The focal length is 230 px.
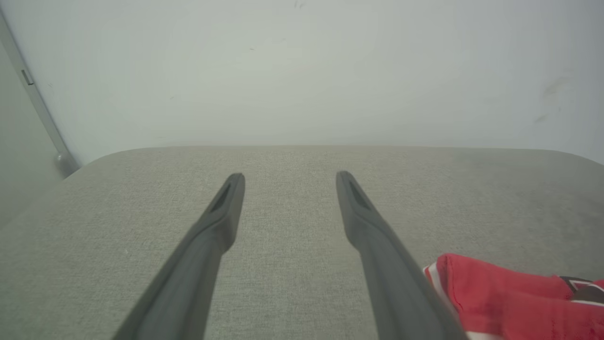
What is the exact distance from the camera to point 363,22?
1.716 ft

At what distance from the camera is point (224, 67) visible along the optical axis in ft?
1.841

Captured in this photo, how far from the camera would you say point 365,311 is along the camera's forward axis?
19.5cm

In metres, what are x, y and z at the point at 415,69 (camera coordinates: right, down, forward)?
(0.290, -0.236, 0.583)

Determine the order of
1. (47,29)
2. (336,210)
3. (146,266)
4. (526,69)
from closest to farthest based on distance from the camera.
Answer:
(146,266)
(336,210)
(47,29)
(526,69)

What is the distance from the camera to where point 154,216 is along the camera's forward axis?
0.281m

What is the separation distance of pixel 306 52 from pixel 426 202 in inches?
16.74

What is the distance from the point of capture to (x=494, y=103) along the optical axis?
63.8 centimetres

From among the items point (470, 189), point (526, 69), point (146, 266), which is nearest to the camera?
point (146, 266)

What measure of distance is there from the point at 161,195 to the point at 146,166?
0.349 ft

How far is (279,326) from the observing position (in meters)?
0.184

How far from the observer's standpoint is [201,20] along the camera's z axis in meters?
0.506

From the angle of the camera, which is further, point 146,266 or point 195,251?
point 146,266

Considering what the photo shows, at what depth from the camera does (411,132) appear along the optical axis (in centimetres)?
67.3

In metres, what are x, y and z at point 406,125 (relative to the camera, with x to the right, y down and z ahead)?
(0.302, -0.105, 0.660)

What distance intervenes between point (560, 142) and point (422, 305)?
1058mm

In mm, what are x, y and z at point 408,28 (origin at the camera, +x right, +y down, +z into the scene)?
(253, -313, 533)

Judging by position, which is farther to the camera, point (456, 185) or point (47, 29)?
point (47, 29)

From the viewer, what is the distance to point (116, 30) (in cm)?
50.8

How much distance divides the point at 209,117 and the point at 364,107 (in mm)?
419

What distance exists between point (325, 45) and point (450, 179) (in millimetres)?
396

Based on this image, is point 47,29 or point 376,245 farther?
point 47,29

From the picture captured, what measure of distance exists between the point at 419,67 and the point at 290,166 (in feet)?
1.455
